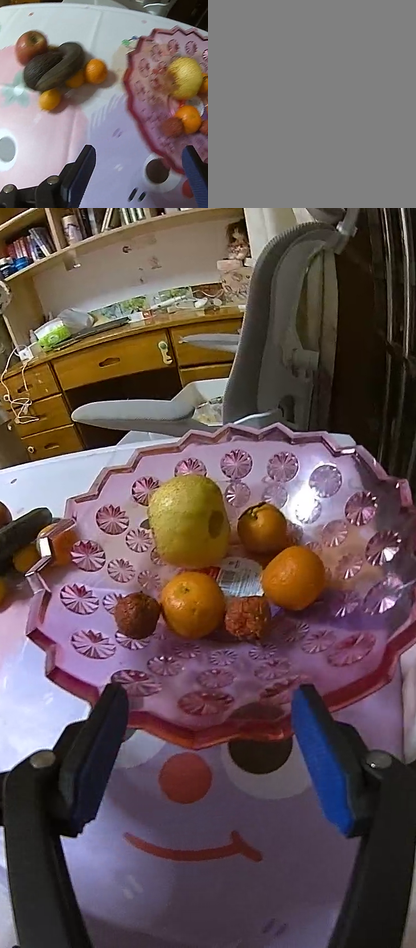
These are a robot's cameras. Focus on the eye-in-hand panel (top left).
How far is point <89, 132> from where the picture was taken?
Roughly 24.6 centimetres from the viewpoint.

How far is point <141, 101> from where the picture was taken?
Roughly 21.7 centimetres from the viewpoint.

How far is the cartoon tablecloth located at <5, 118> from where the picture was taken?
Roughly 24.6 centimetres from the viewpoint.

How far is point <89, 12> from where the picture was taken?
Roughly 35.6 centimetres from the viewpoint.

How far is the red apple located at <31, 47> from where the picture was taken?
Roughly 24.3 centimetres from the viewpoint.

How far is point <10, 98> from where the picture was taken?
Roughly 26.0 centimetres from the viewpoint.

